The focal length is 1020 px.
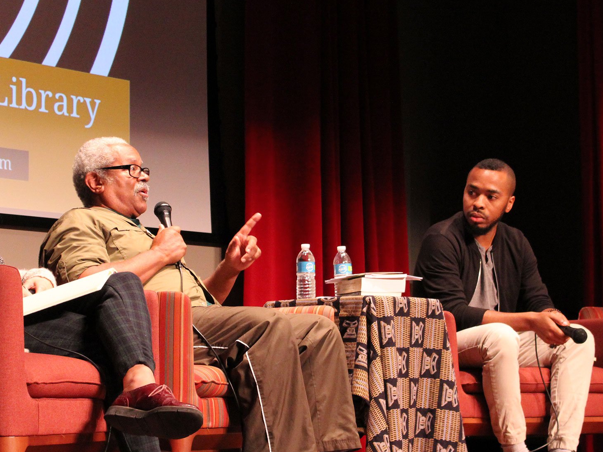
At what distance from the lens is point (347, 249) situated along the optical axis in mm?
5103

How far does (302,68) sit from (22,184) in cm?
162

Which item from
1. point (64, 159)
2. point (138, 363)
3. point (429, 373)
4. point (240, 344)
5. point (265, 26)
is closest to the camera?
point (138, 363)

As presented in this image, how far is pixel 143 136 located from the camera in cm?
449

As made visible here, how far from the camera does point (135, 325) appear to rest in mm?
2134

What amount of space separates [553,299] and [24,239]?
2805 mm

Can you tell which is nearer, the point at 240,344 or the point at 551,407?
the point at 240,344

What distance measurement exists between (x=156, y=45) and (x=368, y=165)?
51.2 inches

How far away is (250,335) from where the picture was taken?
2.61 metres

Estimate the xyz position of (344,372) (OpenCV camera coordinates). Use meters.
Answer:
(0.11, 0.40, 2.75)

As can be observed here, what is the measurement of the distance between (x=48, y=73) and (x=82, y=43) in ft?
0.77

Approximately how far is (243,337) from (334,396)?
11.7 inches

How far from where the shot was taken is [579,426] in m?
3.36

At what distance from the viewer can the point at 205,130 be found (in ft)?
15.7

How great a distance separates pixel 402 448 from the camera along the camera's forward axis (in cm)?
297

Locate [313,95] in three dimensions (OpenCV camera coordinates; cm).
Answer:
(6, -64, 504)

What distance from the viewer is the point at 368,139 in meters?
5.27

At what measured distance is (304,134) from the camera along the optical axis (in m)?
5.02

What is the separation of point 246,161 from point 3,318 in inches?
116

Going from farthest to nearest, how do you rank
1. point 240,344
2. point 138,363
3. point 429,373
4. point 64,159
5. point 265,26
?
point 265,26
point 64,159
point 429,373
point 240,344
point 138,363

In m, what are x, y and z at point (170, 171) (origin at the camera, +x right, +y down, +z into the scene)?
(-0.59, -0.24, 4.59)

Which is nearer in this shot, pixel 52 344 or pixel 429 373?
pixel 52 344

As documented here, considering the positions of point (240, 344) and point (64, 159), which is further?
point (64, 159)
